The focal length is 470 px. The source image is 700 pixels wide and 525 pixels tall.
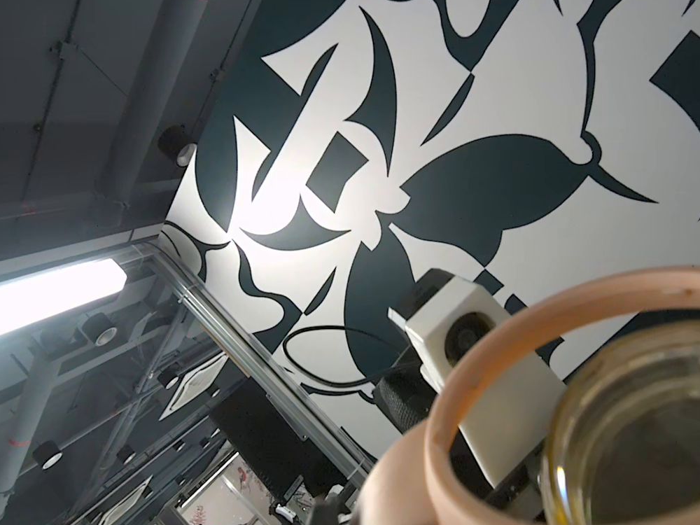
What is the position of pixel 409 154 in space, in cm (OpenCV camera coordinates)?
(8.2, -13.6, 63.0)

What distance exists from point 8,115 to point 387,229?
2.521 metres

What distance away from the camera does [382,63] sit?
2.020 ft

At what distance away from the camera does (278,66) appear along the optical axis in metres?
0.682

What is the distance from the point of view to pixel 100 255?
31.28 inches

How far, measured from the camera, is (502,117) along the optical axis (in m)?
0.570

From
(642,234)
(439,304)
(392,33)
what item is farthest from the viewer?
(392,33)

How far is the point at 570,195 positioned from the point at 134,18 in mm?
2813

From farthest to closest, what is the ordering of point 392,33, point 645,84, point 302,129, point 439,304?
1. point 302,129
2. point 392,33
3. point 645,84
4. point 439,304

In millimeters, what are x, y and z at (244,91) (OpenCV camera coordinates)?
(-156, -240, 717)

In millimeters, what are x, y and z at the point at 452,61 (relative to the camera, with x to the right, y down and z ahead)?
(129, -233, 579)

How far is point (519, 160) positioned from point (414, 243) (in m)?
0.174

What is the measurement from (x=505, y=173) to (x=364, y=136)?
198 millimetres

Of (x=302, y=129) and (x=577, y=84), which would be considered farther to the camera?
(x=302, y=129)

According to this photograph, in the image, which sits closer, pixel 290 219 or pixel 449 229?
pixel 449 229

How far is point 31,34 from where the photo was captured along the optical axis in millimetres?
2283

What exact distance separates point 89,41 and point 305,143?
7.952ft

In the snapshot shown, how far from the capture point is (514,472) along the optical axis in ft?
0.630

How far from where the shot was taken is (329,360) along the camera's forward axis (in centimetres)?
77.3

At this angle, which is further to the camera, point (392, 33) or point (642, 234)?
point (392, 33)

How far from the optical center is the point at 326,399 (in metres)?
0.796

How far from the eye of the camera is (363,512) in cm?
8.3

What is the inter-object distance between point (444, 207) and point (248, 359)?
16.34 inches
